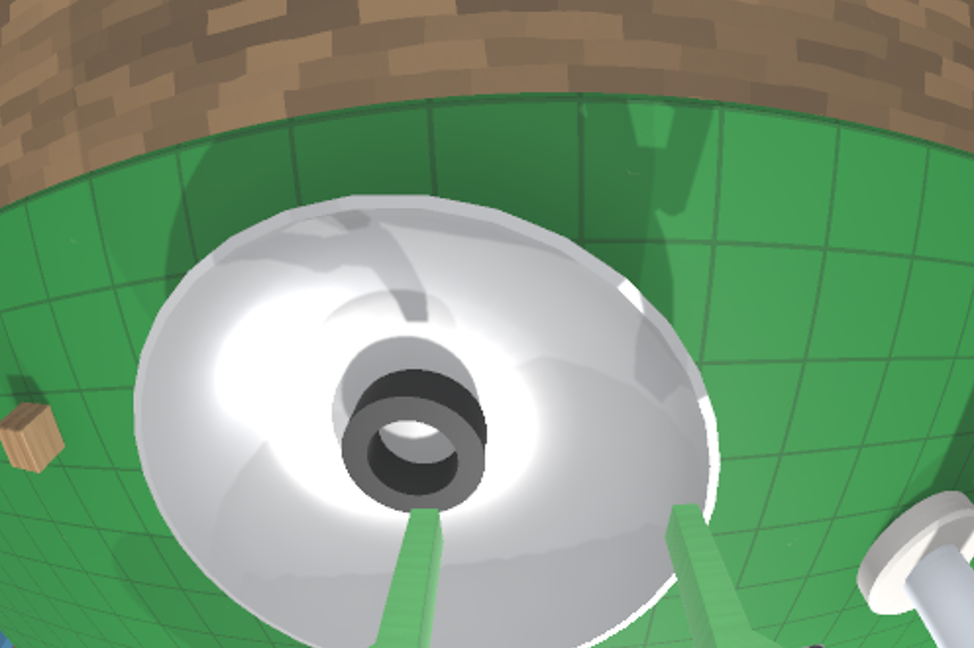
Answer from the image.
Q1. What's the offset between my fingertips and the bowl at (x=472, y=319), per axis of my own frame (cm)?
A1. 2.5 to the left; 3.3 up; 6.0 forward

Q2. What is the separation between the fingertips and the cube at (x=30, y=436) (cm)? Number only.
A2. 24.9

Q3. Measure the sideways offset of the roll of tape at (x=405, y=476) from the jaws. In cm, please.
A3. 5.2 to the left

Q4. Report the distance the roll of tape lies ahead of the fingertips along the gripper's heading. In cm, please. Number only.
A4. 5.0

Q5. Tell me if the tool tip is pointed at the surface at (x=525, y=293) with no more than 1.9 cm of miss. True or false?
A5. False

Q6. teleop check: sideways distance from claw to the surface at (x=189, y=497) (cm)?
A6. 13.0 to the left

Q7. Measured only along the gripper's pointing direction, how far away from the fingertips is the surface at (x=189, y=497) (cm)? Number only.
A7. 2.2

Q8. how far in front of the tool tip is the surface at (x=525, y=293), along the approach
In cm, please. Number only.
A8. 5.2

